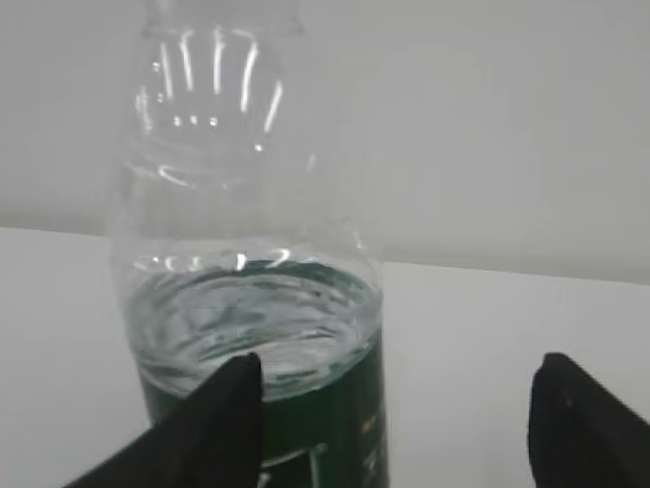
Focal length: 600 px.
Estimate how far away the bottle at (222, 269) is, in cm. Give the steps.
Actual size ≈ 14.2 cm
Endpoints: (114, 274), (379, 263)
Size in the image = sqrt((379 - 114)^2 + (274 - 263)^2) = 265 px
Depth = focal length * actual size / size in the image = 600 * 14.2 / 265 = 32.2 cm
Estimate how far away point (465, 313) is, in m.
0.30
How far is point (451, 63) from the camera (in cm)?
31.4
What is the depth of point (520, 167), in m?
0.34
